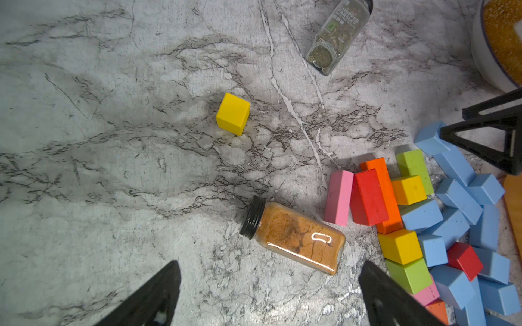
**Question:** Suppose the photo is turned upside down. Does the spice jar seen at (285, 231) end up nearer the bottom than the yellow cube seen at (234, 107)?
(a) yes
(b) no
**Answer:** b

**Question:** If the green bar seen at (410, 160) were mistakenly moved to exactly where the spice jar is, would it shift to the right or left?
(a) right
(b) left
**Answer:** b

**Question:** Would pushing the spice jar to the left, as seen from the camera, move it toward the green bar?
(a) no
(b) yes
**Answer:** a

